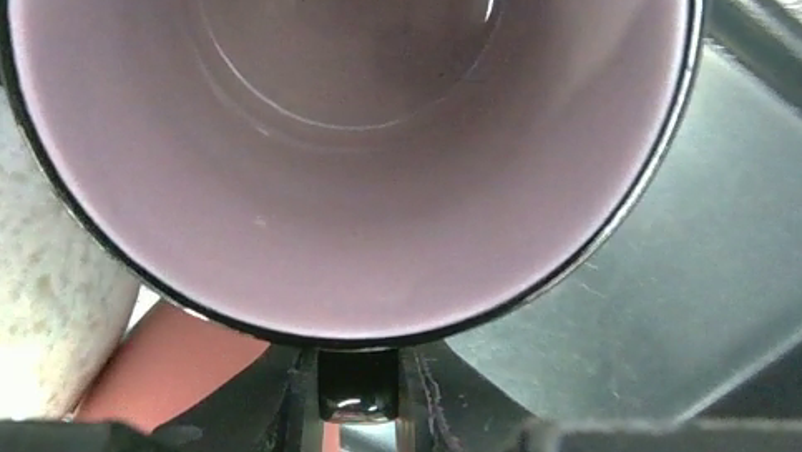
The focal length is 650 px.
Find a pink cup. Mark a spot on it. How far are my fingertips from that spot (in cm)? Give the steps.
Where the fingertips would meet: at (361, 313), depth ≈ 14.9 cm
Pink cup: at (349, 78), depth ≈ 14.8 cm
Forward = object depth − fingertip depth = 14.8 − 14.9 = -0.1 cm
Right of the fingertips ≈ -0.3 cm
Down from the fingertips ≈ -5.3 cm
Straight-line distance = √(forward² + right² + down²) = √((-0.1)² + (-0.3)² + (-5.3)²) = 5.3 cm
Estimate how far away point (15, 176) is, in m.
0.148
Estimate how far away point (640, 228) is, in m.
0.214
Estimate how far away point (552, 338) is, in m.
0.243
